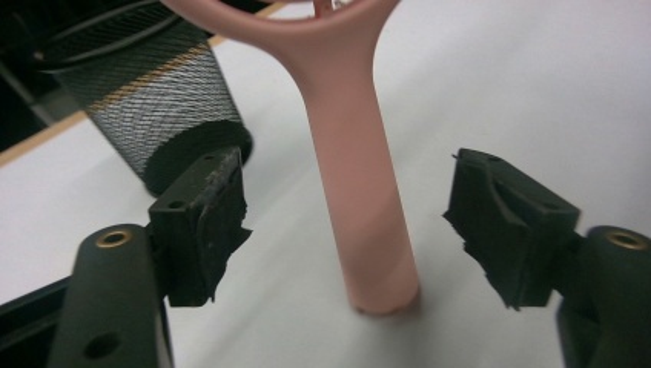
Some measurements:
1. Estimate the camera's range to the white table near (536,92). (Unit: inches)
8.9 inches
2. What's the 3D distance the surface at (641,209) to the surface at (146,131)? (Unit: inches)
9.8 inches
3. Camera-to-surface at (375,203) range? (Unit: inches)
4.0 inches
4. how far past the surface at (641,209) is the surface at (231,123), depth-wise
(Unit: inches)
2.7 inches
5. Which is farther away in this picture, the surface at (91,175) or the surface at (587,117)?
The surface at (91,175)
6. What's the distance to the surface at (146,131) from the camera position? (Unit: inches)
7.4 inches
